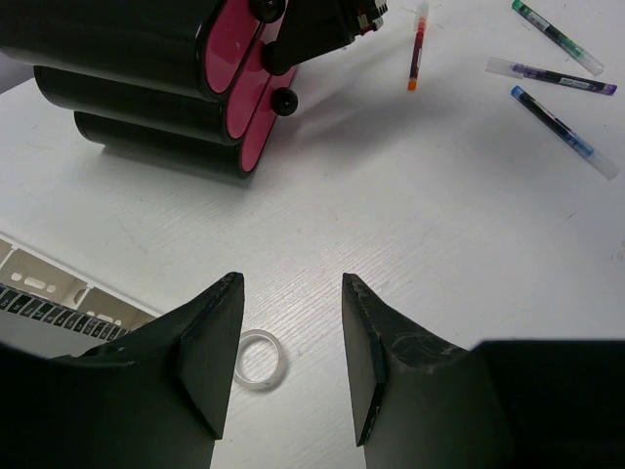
Depth of pixel x=230, y=98 from the viewer? Reply in plain English.
Pixel x=230, y=98 appears at a camera distance of 31.7 cm.
Give the 3D distance separating pixel x=230, y=98 and pixel x=241, y=405. Reply in plain English.
A straight line from pixel x=230, y=98 to pixel x=241, y=405 would be 26.6 cm long.
Which is the far one, pixel x=241, y=405 or pixel x=202, y=32? Reply in plain English.
Depth comparison of pixel x=241, y=405 and pixel x=202, y=32: the farther is pixel x=241, y=405.
What's the camera's distance to pixel x=53, y=133? Reply in plain English.
In camera coordinates, pixel x=53, y=133 has a depth of 46.7 cm.
Which is the closer of the two, pixel x=144, y=356 or pixel x=341, y=212? Reply in plain English.
Checking pixel x=144, y=356 against pixel x=341, y=212, the one with less depth is pixel x=144, y=356.
How far would I have to move to get from pixel x=144, y=356 to pixel x=127, y=355 in a straight line? Reply in plain English.
The straight-line distance between pixel x=144, y=356 and pixel x=127, y=355 is 0.3 cm.
